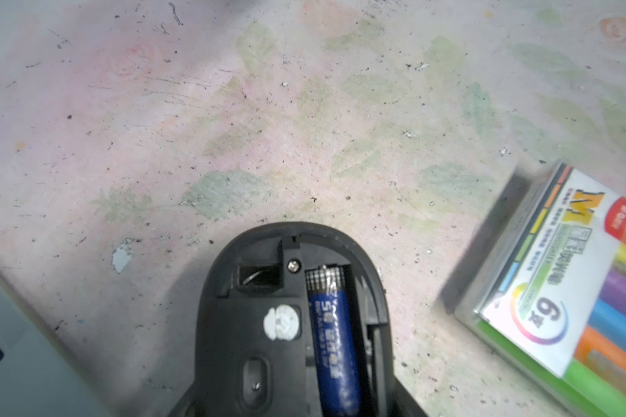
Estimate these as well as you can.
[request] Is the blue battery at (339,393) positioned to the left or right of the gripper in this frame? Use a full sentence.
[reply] The blue battery at (339,393) is positioned to the gripper's right.
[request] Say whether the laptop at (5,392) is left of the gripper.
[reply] Yes
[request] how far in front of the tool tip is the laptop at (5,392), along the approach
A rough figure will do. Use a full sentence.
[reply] The approach-axis offset between the TCP and the laptop at (5,392) is 1 centimeter.
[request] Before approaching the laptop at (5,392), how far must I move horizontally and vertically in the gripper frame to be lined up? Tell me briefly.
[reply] Shift 12.5 cm to the left and 2.3 cm down.
